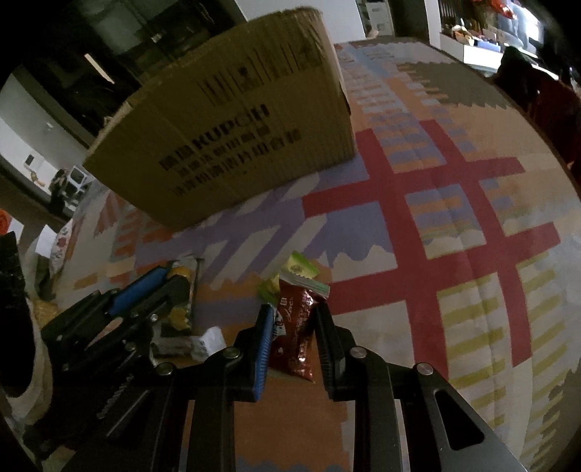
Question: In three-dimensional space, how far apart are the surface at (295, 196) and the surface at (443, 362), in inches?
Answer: about 7.6 inches

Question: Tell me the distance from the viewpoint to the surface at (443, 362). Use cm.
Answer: about 11.8 centimeters

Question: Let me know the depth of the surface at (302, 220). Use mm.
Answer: about 201 millimeters

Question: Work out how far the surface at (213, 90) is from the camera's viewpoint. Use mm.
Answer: about 117 millimeters

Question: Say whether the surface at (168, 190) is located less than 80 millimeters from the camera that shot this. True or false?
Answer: false

